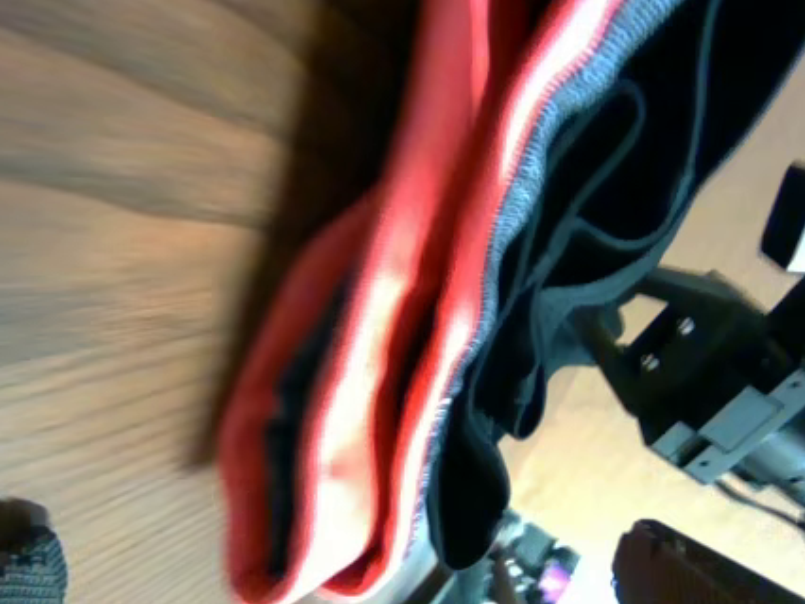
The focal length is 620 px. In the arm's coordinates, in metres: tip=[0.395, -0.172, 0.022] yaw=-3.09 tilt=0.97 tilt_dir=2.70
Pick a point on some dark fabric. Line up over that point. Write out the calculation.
Dark fabric: at (620, 233)
Where the gripper would land: (165, 424)
Gap right in the image: about 0.095 m
Gap up in the image: about 0.006 m
Image right, in the arm's axes = (cos(yaw), sin(yaw)) = (cos(-3.09), sin(-3.09)) = (-0.999, -0.052)
Image up, in the arm's axes = (-sin(yaw), cos(yaw)) = (0.052, -0.999)
Move = gap right * image right + gap up * image up = 0.095 * (-0.999, -0.052) + 0.006 * (0.052, -0.999) = (-0.095, -0.011) m
New position = tip + move = (0.395, -0.172) + (-0.095, -0.011) = (0.300, -0.183) m
Length of the move = sqrt((-0.095)^2 + (-0.011)^2) = 0.096 m
Lined up before the move (within 0.02 m)? 0.096 >= 0.02, so no
